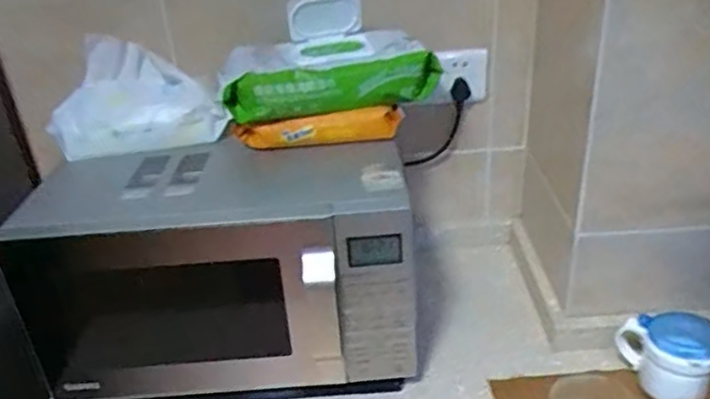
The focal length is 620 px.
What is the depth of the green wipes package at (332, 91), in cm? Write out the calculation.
Edge pixels: (222, 101), (442, 73)
True span ≈ 30.2 cm
Span in the image = √((442 - 222)² + (101 - 73)²) = 222 px
Distance from the camera = focal length × true span / span in the image = 620 × 30.2 / 222 = 84.3 cm
